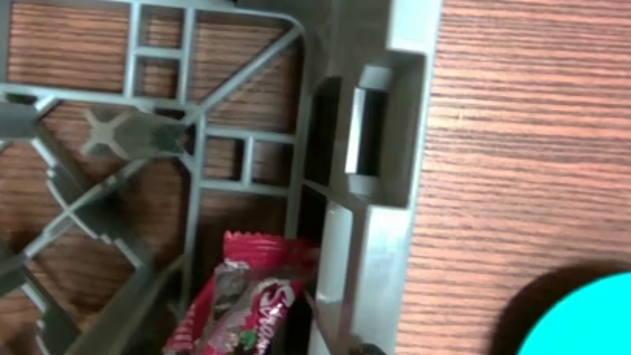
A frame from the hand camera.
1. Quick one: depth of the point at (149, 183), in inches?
Approx. 7.4 inches.
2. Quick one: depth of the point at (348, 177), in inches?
Approx. 4.6 inches.
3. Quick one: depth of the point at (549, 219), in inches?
Approx. 8.1 inches.
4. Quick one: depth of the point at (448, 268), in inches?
Approx. 8.0 inches.
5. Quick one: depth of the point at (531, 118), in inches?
Approx. 8.0 inches.
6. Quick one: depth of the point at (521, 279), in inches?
Approx. 8.2 inches.
